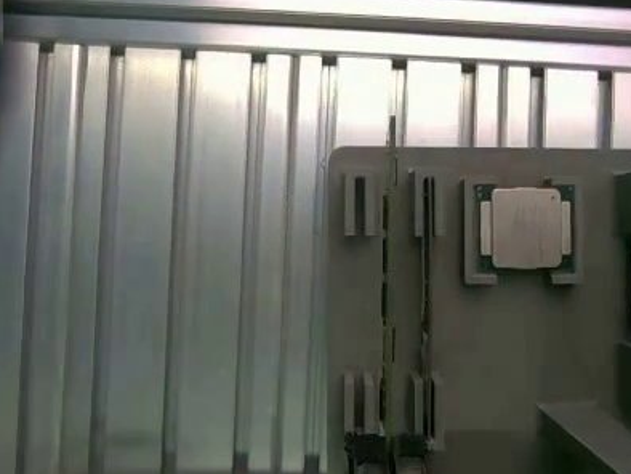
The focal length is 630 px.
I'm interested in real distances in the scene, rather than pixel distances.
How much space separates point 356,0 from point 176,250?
0.571 ft

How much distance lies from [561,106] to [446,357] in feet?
0.517

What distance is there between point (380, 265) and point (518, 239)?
7.5cm

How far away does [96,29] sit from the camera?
359 mm

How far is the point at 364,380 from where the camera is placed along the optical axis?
33.9cm

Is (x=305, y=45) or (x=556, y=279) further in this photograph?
(x=305, y=45)

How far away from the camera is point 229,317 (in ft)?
1.169

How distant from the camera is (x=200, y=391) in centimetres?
35.6

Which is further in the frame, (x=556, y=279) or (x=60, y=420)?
(x=60, y=420)

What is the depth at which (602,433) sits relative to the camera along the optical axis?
0.970 feet

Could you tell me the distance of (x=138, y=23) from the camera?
0.359m

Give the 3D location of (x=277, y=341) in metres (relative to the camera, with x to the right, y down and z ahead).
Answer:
(-0.020, 0.058, 0.356)

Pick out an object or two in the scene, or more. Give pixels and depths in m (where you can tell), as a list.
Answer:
- ribbed metal worktop [165, 308]: 0.357 m
- long thin circuit-board stick [388, 290]
- grey slotted holder [518, 357]: 0.343 m

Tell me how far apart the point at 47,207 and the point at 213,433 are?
0.156 m

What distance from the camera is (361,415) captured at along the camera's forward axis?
0.338 m

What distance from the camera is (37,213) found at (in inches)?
14.16

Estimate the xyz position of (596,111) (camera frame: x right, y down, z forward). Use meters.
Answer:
(0.162, -0.073, 0.352)
